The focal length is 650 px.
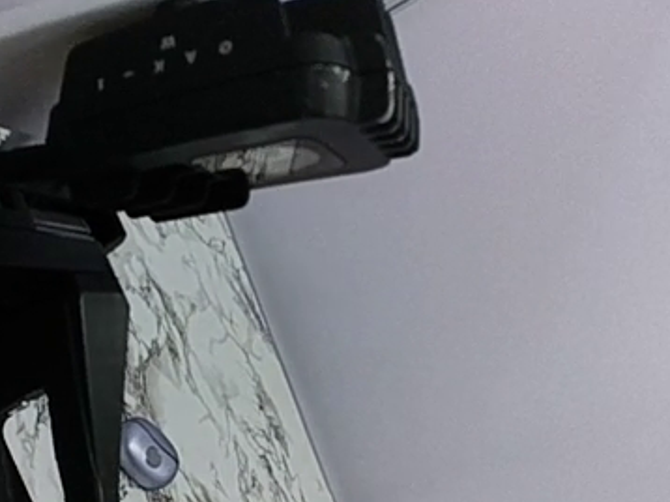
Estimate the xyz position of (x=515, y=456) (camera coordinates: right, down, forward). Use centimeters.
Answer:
(21.5, 23.1, 70.6)

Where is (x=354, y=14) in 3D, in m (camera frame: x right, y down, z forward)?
(0.003, -0.033, 0.086)

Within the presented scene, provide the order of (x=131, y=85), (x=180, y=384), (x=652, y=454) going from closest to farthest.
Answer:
(x=131, y=85), (x=180, y=384), (x=652, y=454)

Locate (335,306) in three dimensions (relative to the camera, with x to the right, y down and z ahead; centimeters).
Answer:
(0.1, 7.0, 81.5)

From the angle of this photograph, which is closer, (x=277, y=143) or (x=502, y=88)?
(x=277, y=143)

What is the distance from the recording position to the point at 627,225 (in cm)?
69.2

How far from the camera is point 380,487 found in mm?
759

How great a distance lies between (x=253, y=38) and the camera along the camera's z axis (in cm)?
8.1

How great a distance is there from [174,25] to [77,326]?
7.0 cm

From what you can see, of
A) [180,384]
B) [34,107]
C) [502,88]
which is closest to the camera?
[34,107]

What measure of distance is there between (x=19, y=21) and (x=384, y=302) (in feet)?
2.36

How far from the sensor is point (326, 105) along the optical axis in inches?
3.15

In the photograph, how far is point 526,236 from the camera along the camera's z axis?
0.74m

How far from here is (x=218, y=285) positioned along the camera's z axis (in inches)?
29.81

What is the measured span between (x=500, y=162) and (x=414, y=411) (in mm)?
315

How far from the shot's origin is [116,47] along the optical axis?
0.09m

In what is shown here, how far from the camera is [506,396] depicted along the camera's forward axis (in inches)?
28.36

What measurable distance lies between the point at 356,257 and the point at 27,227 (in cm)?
69.9

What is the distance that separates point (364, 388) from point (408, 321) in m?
0.10

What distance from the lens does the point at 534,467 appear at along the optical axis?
695mm

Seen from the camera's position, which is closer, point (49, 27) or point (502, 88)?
point (49, 27)

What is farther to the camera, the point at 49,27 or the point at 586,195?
the point at 586,195
